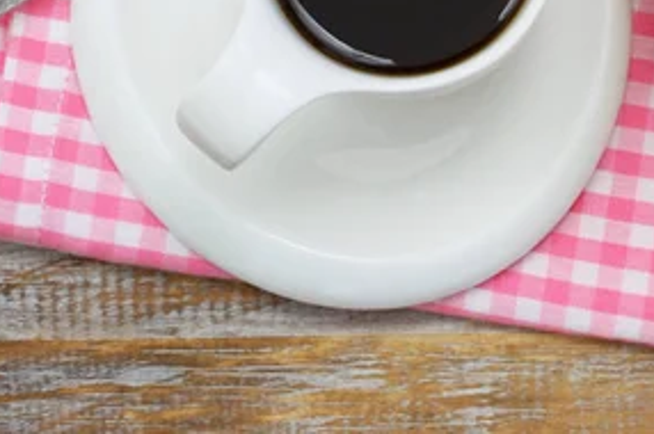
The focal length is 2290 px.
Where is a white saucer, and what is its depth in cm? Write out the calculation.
Position in the image: (346, 154)
Opposite edges: (76, 7), (593, 167)
Span in the image = √((593 − 76)² + (167 − 7)²) = 541 px
Actual span ≈ 12.7 cm
Distance from the camera = focal length × actual span / span in the image = 2290 × 12.7 / 541 = 53.8 cm
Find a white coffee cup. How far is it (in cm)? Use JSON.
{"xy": [296, 62], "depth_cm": 47.8}
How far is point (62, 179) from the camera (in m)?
0.549
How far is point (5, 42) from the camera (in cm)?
55.1
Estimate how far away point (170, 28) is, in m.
0.533
